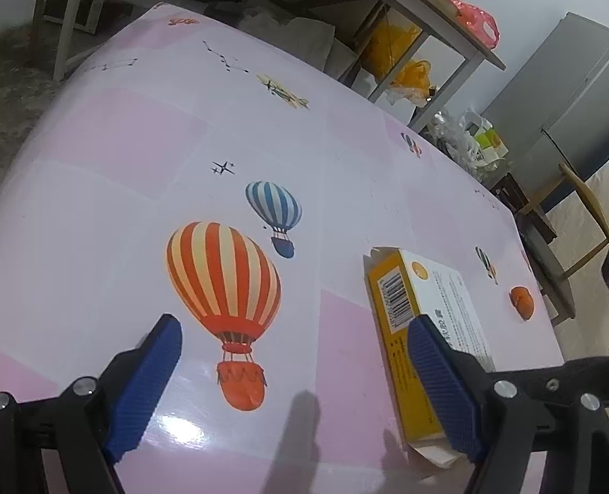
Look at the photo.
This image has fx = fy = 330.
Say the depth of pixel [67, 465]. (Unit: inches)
1.7 in
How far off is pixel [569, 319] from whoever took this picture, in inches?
49.7 in
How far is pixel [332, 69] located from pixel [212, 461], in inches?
56.3 in
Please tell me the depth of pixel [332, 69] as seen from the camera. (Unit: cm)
125.7 cm
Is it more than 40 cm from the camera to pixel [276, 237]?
No
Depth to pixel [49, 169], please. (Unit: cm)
13.4 cm
